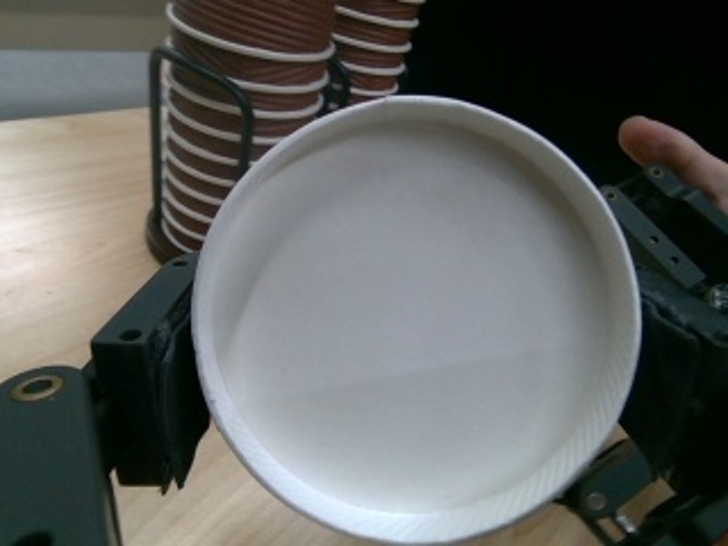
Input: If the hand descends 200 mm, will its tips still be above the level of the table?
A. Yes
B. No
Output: B
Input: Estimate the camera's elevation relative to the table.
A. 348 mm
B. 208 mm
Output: B
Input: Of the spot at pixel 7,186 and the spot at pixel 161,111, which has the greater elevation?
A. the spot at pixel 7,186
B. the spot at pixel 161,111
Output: B
